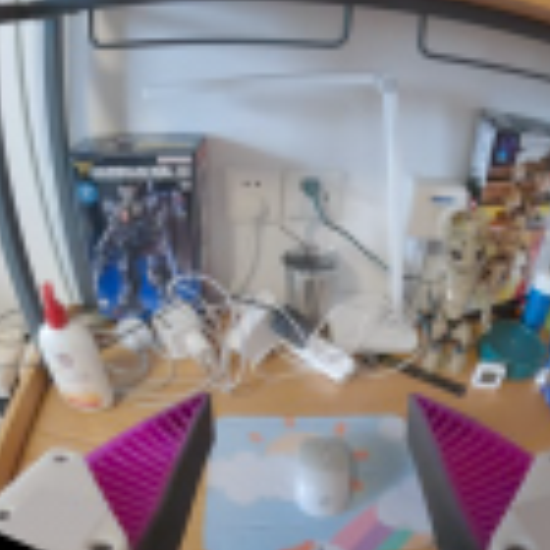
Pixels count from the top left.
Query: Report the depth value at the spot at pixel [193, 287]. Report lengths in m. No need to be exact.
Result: 0.78 m
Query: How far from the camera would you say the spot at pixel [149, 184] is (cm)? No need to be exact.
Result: 66 cm
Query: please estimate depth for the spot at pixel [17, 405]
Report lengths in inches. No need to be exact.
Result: 23 in
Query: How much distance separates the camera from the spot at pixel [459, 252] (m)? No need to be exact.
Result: 0.69 m
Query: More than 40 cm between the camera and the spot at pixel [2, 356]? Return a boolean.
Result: true
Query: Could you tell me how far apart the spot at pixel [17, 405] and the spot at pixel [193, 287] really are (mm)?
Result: 387 mm
